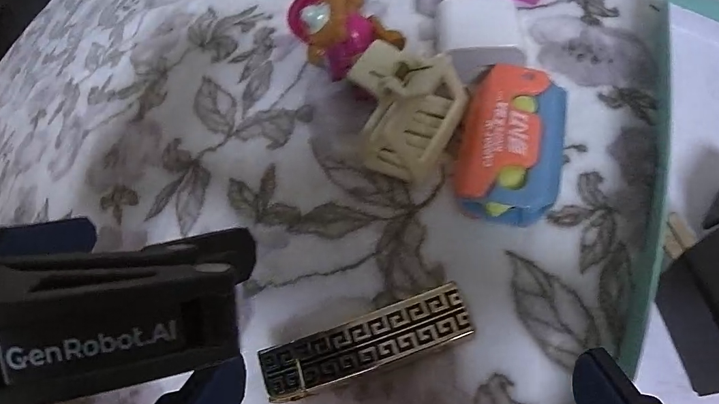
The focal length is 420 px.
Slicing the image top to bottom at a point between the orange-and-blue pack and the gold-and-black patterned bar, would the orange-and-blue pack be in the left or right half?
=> right
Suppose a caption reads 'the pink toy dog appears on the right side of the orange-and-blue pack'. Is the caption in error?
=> yes
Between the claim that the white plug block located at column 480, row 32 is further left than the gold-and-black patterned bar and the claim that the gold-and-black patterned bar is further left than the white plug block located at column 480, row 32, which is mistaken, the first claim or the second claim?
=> the first claim
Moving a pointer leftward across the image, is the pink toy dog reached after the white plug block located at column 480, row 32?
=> yes
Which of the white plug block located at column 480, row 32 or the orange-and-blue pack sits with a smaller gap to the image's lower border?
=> the orange-and-blue pack
